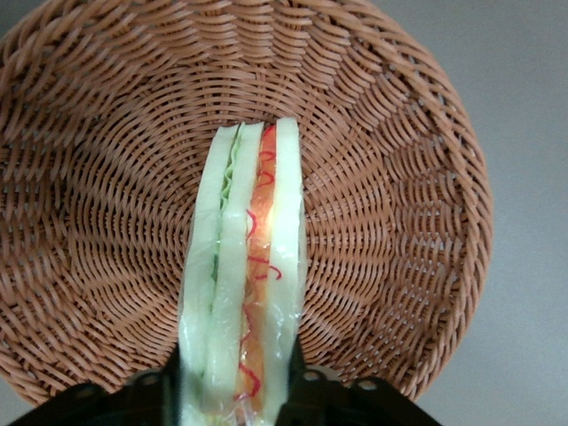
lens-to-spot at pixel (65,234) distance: 21.8 centimetres.
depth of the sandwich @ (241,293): 13.7 centimetres.
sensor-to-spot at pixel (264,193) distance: 15.7 centimetres.
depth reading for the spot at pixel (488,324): 26.8 centimetres.
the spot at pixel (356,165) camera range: 21.5 centimetres.
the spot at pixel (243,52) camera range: 19.0 centimetres.
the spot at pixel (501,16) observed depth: 21.2 centimetres.
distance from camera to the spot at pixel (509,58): 21.9 centimetres.
